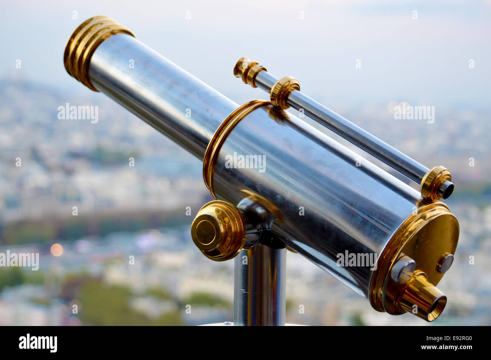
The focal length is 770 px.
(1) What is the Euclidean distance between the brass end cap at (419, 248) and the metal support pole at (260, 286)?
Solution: Measured in 3D, the distance from the brass end cap at (419, 248) to the metal support pole at (260, 286) is 25.2 centimeters.
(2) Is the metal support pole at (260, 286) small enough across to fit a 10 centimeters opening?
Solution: yes
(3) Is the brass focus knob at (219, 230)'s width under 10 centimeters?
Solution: yes
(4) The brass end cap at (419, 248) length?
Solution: The estimate for the length of the brass end cap at (419, 248) is 15.8 centimeters.
